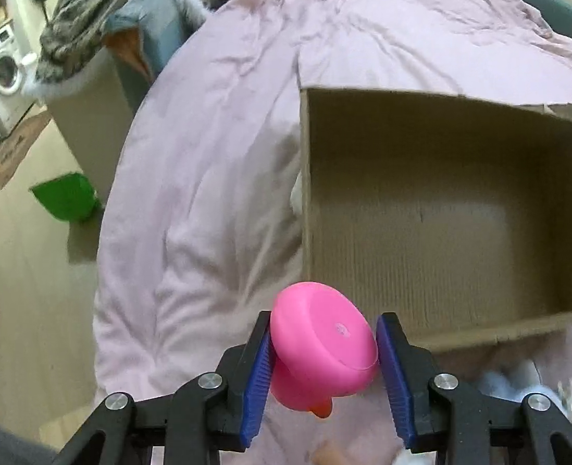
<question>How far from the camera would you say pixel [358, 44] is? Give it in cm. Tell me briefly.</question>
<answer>About 66.4 cm from the camera.</answer>
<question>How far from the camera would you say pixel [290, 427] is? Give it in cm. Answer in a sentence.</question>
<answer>The camera is 21.2 cm from pixel [290, 427].</answer>
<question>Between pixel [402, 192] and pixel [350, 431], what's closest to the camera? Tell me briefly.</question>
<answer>Should be pixel [350, 431].</answer>
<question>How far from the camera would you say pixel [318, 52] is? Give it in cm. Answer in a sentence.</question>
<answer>The depth is 57.6 cm.</answer>
